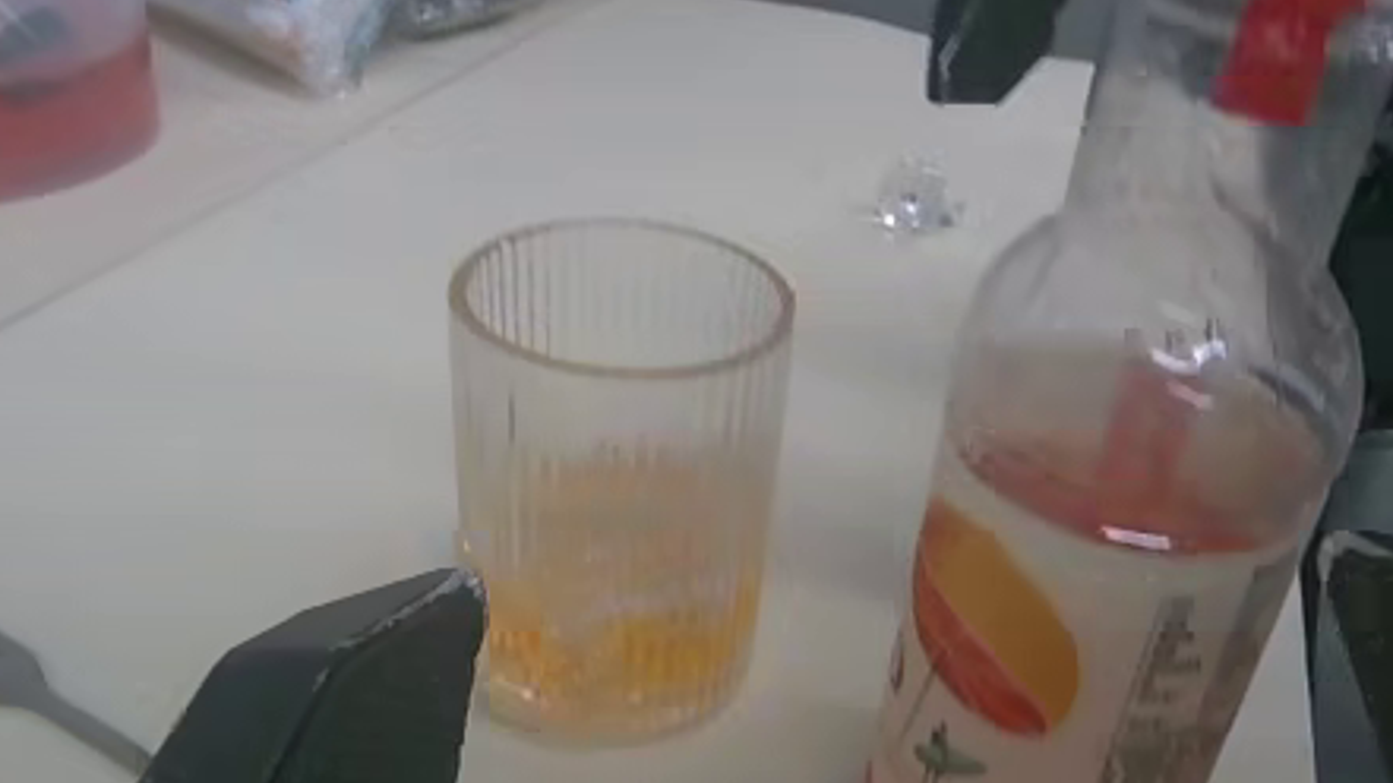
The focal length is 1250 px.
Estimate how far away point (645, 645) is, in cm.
25.7
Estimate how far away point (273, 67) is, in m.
0.559
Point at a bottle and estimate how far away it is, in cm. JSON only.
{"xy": [1154, 402], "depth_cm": 18.0}
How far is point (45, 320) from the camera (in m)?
0.380
